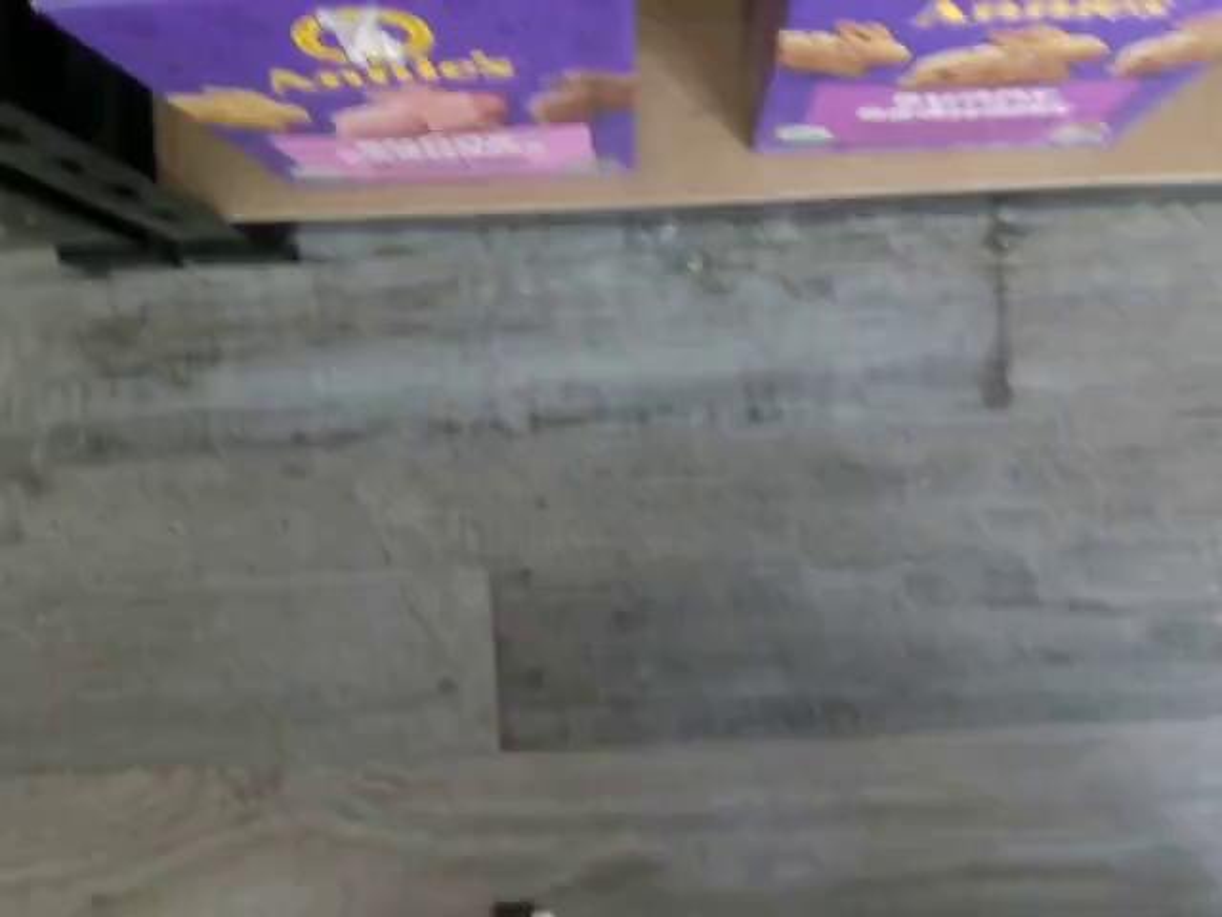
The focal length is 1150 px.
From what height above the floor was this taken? 52.6 cm
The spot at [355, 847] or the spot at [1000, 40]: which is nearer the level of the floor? the spot at [355, 847]
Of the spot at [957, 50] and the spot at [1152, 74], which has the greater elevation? the spot at [957, 50]
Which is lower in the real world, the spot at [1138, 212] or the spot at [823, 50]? the spot at [1138, 212]
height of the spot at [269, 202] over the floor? 7.4 cm
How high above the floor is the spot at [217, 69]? 22.6 cm
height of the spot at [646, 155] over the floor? 7.1 cm
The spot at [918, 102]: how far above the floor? 13.5 cm
